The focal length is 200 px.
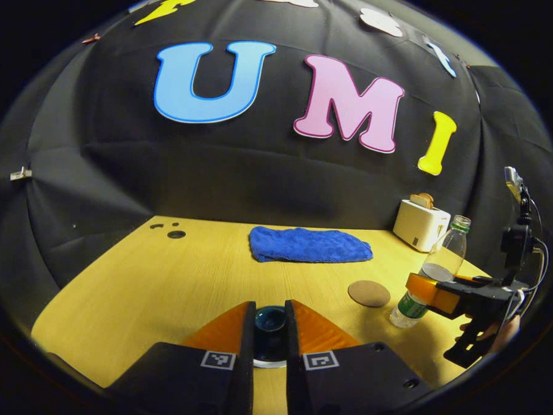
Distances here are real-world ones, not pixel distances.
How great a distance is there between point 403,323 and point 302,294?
0.199 meters

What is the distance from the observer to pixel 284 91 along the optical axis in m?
0.439

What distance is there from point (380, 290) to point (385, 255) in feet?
0.665

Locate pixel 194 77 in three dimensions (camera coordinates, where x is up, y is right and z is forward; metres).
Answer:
(0.405, -0.213, 0.376)

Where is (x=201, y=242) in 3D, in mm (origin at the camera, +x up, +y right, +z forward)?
(-106, -200, 485)

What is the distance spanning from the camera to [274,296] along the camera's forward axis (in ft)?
1.010

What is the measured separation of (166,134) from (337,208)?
0.594 metres

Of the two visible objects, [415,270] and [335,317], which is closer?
[335,317]

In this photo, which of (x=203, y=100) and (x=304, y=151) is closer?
(x=203, y=100)

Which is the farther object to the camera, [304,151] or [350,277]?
[304,151]

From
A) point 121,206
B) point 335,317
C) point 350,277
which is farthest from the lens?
point 121,206

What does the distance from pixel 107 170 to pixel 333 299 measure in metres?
0.744

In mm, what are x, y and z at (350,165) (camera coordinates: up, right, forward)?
(149, 231, 561)

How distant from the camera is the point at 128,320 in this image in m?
0.170

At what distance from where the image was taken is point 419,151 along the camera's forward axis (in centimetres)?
54.9

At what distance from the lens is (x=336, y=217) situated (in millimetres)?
651

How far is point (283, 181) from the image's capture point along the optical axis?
56.6cm

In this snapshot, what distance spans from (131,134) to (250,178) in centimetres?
40.5

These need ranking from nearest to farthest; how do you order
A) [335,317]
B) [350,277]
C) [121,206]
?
[335,317] → [350,277] → [121,206]

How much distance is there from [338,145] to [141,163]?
59.5cm

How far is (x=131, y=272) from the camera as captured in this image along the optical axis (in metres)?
0.286

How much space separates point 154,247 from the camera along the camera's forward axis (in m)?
0.407

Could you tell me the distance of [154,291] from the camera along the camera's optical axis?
25.6 centimetres
